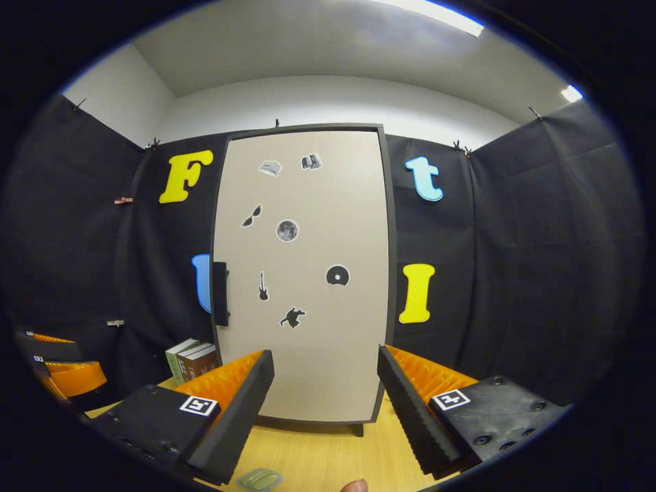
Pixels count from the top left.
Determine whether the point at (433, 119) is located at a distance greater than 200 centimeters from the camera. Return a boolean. False
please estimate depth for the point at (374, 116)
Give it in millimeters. Around 1154 millimeters
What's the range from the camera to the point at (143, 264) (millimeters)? Around 781 millimeters
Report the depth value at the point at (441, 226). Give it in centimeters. Around 90.7 centimeters
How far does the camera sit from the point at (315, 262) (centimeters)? Around 40.9 centimeters
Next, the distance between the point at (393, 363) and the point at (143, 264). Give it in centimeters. Around 114.6 centimeters
